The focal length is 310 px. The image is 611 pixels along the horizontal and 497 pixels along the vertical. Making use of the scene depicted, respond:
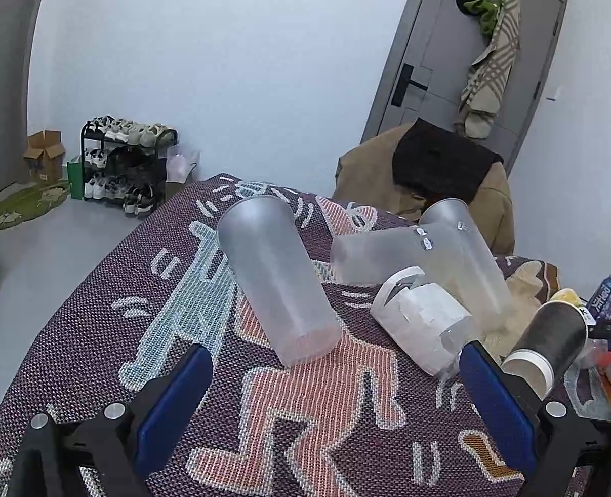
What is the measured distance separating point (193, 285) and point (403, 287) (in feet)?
0.687

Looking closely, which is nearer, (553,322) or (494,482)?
(494,482)

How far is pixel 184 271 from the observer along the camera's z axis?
320mm

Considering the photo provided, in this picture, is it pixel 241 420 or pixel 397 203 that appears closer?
pixel 241 420

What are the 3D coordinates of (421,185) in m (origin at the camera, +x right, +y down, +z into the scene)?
(0.359, -0.199, 0.913)

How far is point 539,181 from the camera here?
1.247m

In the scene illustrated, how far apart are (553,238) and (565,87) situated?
84.3cm

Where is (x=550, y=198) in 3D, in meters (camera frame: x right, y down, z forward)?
(1.173, -0.258, 1.152)

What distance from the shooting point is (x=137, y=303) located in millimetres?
257

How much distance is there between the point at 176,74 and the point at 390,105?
1.225 metres

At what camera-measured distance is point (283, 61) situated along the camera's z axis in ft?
4.697

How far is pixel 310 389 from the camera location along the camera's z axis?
0.776ft

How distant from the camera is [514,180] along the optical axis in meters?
1.486

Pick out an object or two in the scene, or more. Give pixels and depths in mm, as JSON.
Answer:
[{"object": "coat", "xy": [436, 177], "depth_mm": 877}, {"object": "white label", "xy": [429, 324], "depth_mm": 253}, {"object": "patterned cloth", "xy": [284, 441], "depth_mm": 194}, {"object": "dark paper cup", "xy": [550, 344], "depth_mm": 236}, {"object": "frosted cup", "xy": [279, 283], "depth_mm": 257}]

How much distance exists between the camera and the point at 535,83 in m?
1.233

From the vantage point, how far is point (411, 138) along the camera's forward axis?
3.001ft

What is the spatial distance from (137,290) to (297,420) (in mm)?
188

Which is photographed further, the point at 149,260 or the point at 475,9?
the point at 475,9
